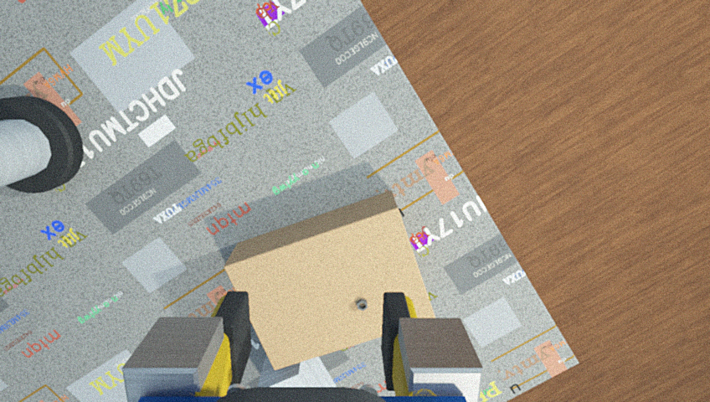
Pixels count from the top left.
Of the spot at pixel (532, 318) and the box at (326, 279), the lower depth value goes to the box at (326, 279).
The distance between the camera and the nut at (362, 301) comes out to 1.4 feet.
The camera sees the spot at pixel (460, 64) at a depth of 4.1 feet.
In the real scene, the box at (326, 279) and the spot at pixel (604, 309) are separated by 4.7 feet, point to point.
The spot at pixel (556, 291) sits 4.8 feet from the camera.
The direct distance between the nut at (362, 301) and the spot at pixel (532, 318) works out to 0.7 feet.
Between the spot at pixel (695, 123) and the spot at pixel (146, 22), the object deeper in the scene is the spot at pixel (695, 123).
